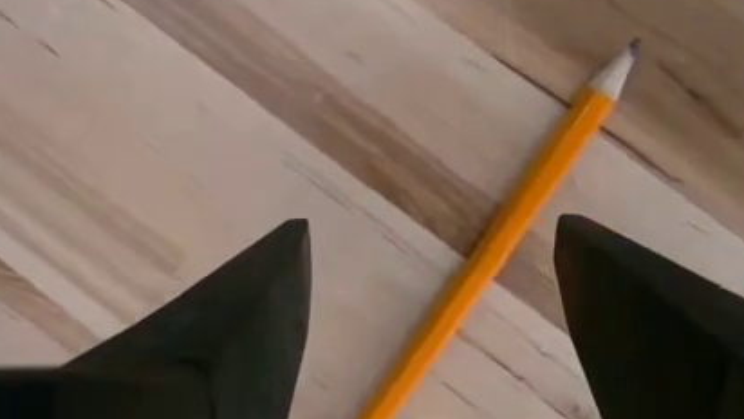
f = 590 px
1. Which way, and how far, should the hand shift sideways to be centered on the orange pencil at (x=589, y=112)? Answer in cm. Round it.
right 4 cm
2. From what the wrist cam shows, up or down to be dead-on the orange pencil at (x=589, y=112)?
up
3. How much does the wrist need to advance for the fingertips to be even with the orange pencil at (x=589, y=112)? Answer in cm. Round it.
3 cm
